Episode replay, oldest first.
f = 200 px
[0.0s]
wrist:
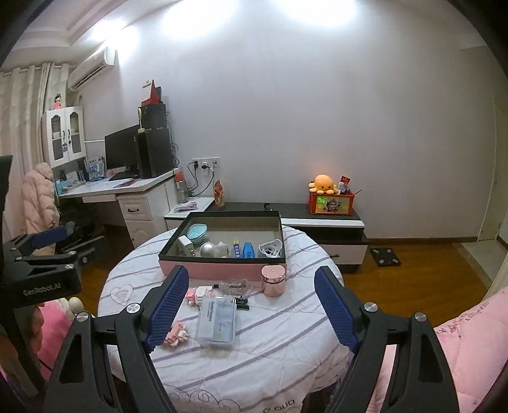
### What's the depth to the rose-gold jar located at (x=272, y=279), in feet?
1.1 ft.

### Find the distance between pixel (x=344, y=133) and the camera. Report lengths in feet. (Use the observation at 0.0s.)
4.3 ft.

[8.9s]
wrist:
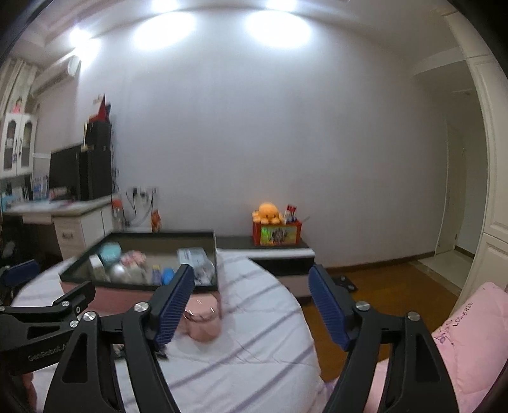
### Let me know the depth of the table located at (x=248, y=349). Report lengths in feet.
0.7 ft.

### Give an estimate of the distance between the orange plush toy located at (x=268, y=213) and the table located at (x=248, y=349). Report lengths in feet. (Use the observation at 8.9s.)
3.7 ft.

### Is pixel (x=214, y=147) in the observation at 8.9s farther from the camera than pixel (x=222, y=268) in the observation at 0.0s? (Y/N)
Y.

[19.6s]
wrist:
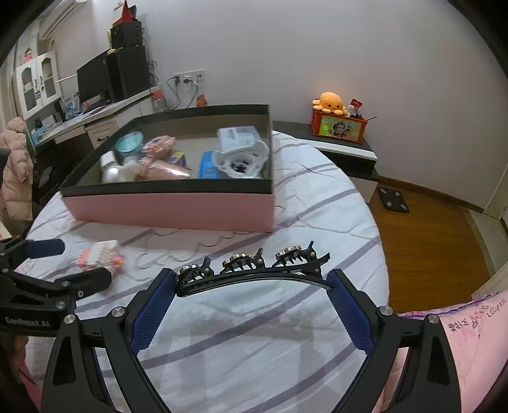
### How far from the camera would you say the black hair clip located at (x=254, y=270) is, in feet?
0.3 ft.

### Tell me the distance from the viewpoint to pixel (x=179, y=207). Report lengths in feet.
0.6 ft.

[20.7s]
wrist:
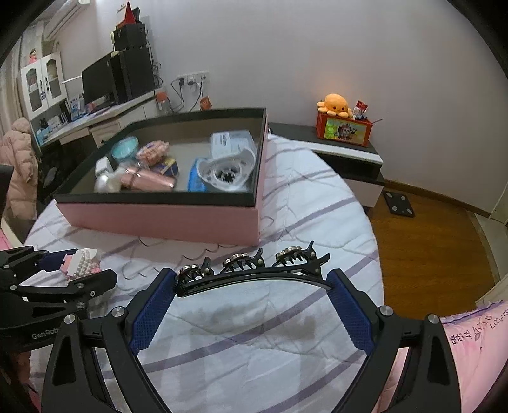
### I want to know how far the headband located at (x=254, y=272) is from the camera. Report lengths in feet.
0.3 ft.

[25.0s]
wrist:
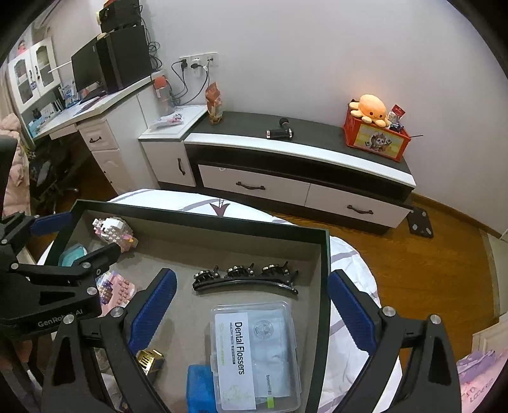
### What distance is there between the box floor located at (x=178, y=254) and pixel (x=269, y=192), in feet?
2.8 ft.

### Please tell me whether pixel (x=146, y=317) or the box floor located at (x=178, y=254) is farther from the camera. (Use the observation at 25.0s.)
The box floor located at (x=178, y=254).

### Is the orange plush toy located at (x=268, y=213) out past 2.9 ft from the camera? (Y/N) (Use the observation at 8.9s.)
Y.

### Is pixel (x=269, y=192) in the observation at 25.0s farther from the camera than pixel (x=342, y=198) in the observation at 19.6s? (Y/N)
Y.

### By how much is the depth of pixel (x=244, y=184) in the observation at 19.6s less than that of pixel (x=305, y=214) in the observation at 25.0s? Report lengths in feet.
3.1 ft.

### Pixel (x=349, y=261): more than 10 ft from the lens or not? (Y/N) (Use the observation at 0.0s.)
N.

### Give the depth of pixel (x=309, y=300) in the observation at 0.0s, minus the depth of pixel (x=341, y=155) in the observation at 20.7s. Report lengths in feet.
-2.0 ft.

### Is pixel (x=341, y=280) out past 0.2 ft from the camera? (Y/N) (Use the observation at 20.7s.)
Y.

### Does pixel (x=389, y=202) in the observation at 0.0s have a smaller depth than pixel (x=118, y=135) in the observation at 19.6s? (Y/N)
N.

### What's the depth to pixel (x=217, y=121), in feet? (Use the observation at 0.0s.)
4.7 ft.

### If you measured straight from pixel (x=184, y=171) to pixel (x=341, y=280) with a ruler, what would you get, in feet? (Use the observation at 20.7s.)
0.8 ft.

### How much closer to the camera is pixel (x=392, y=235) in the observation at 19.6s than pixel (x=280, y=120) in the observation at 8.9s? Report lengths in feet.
1.1 ft.

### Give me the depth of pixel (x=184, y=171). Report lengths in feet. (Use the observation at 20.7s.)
0.9 ft.

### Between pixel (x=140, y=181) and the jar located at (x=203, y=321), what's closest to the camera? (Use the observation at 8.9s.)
The jar located at (x=203, y=321).

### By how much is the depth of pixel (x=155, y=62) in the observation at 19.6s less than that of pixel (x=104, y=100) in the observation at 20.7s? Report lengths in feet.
0.5 ft.

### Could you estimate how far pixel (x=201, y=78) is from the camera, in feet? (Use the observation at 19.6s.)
3.5 ft.

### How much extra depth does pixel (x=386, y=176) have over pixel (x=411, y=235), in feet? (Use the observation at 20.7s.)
1.0 ft.

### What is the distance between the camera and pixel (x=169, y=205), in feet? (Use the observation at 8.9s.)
4.7 ft.

